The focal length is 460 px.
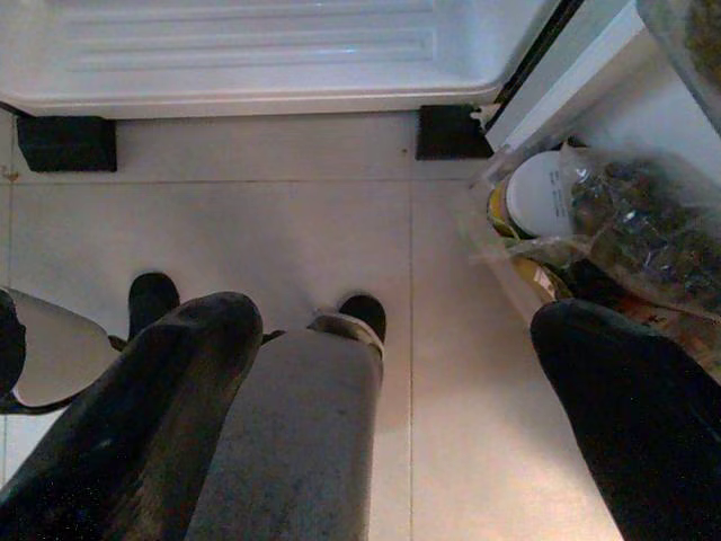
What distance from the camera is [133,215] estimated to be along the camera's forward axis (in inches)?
23.95

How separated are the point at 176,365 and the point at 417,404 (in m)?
0.56

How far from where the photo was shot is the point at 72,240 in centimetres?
61.4

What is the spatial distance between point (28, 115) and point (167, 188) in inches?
7.61

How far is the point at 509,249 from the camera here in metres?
0.39

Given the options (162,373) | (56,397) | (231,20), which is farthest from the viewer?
(231,20)

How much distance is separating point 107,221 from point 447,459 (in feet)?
1.80

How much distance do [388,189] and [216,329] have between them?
1.729ft

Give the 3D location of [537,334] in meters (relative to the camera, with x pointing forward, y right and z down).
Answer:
(0.101, 0.039, 0.015)

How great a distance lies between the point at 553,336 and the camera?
9.4cm

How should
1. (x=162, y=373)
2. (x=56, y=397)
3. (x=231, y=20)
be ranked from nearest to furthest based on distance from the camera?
(x=162, y=373), (x=56, y=397), (x=231, y=20)

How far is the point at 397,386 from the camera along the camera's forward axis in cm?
59.9

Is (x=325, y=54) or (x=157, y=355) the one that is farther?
(x=325, y=54)

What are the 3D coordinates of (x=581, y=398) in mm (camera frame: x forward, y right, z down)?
(86, 42, 25)

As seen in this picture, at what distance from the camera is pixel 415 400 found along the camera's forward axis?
597mm

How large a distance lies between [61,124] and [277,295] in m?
0.35

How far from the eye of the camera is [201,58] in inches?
20.93

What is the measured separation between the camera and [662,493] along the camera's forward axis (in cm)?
6.5

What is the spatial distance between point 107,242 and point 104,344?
27.1 centimetres

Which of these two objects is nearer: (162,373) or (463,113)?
(162,373)

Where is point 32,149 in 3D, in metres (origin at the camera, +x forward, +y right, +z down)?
(0.596, -0.427, -0.153)

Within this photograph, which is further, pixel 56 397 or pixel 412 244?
pixel 412 244

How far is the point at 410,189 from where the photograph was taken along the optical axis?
59.1cm
